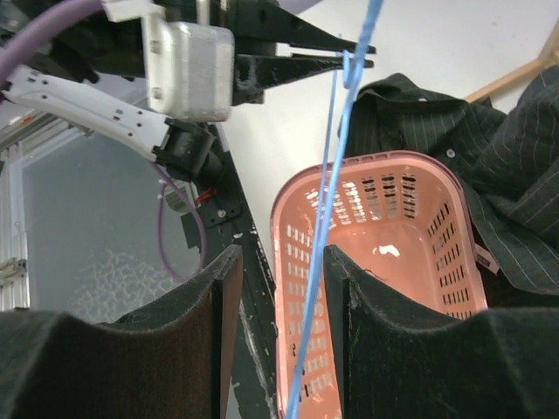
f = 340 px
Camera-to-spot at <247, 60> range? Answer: Approximately 7.8 inches
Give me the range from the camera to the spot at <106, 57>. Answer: Approximately 9.4 inches
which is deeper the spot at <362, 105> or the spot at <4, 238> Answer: The spot at <4, 238>
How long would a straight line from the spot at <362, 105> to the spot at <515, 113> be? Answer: Approximately 8.4 inches
